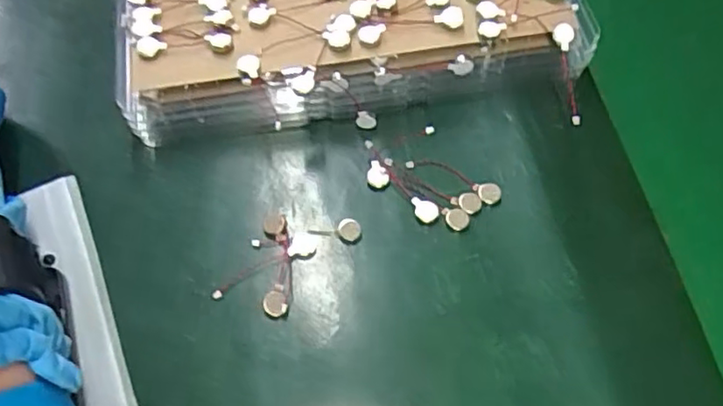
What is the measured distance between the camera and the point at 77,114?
0.305 meters

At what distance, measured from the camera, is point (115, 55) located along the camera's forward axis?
30.0 cm

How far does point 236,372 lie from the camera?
241 millimetres

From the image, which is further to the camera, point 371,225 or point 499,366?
point 371,225

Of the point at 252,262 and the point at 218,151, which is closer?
the point at 252,262

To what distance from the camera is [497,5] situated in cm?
28.6

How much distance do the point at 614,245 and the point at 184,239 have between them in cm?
18.1

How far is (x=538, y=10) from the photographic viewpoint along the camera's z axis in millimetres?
286

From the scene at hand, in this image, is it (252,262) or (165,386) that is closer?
(165,386)

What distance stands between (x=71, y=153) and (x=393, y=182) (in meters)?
0.151

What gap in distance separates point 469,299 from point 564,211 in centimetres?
5.9

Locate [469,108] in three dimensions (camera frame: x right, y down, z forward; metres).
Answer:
(0.051, -0.044, 0.297)

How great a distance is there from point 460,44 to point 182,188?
141 millimetres

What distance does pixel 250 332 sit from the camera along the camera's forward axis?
251 millimetres

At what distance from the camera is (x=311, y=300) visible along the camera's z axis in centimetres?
26.0

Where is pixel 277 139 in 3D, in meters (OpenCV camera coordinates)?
(-0.040, -0.030, 0.300)

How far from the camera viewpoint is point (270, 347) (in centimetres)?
24.7

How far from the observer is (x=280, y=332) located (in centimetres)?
25.2

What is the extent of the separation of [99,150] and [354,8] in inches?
5.34

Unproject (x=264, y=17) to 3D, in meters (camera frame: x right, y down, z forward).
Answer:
(-0.044, -0.085, 0.291)

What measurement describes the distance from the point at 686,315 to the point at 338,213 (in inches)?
5.72

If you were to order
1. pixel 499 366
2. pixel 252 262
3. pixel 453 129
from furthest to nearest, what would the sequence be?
pixel 453 129, pixel 252 262, pixel 499 366

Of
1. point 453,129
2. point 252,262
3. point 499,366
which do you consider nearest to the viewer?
point 499,366
